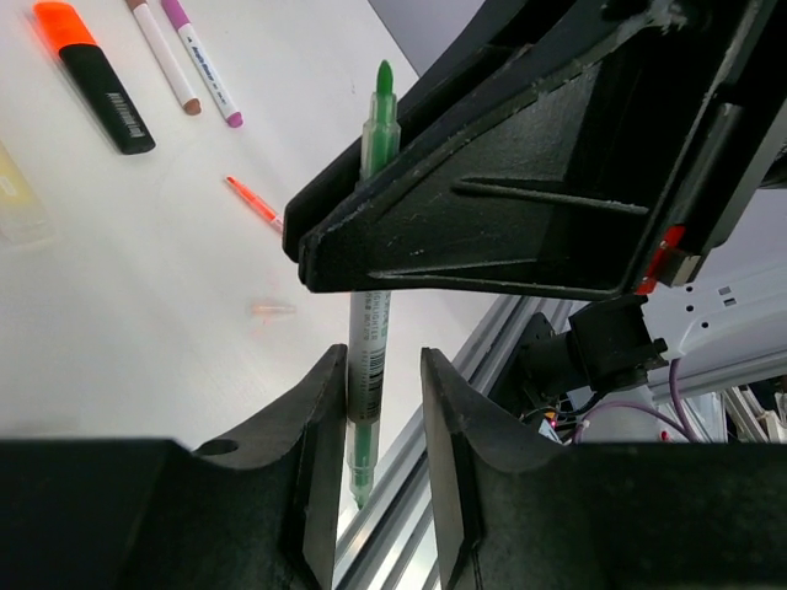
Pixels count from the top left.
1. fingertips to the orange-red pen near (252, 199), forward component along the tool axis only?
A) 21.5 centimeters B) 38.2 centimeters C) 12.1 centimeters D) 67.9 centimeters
A
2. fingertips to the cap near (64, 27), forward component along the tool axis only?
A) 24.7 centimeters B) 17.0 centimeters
A
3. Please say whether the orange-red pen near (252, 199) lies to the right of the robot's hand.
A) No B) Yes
A
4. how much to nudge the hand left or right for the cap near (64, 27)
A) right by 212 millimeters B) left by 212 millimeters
B
